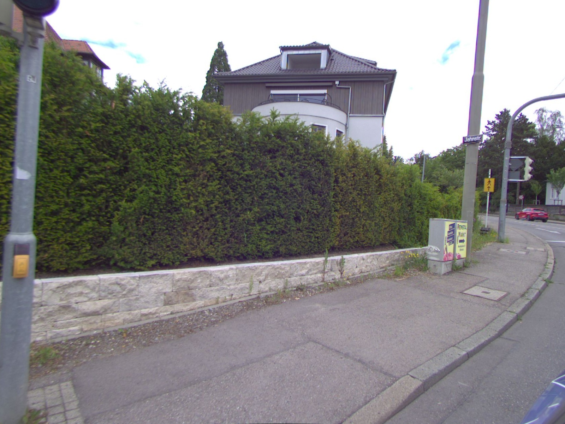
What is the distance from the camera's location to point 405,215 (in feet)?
29.4

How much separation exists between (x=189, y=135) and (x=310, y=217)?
2669 millimetres

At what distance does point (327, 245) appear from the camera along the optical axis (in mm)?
6635

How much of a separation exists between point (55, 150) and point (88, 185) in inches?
19.1

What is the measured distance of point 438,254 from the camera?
733cm

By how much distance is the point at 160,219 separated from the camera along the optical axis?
14.3 feet

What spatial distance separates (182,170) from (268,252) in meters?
1.92

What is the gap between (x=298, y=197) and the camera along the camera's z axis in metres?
6.09

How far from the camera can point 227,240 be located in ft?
16.9

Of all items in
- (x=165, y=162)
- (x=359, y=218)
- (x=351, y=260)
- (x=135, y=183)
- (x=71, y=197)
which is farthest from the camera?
(x=359, y=218)

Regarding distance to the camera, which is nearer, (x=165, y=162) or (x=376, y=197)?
(x=165, y=162)

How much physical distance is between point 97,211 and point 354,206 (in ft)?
15.9

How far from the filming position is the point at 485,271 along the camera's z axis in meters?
7.52

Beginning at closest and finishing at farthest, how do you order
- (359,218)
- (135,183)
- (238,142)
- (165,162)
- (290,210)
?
(135,183) → (165,162) → (238,142) → (290,210) → (359,218)

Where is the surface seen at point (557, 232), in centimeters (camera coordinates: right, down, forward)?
(1535, 110, 1965)

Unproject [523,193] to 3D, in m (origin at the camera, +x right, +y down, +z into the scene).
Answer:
(35.06, -2.63, 51.09)

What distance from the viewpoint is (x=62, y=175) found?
3749mm

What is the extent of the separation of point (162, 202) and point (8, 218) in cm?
154

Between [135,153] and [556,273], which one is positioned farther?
[556,273]

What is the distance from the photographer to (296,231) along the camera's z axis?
20.0 feet

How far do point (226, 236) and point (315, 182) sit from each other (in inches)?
85.6

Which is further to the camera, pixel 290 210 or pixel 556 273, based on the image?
pixel 556 273

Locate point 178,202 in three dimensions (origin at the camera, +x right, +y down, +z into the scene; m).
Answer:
(-1.35, -0.12, 4.56)
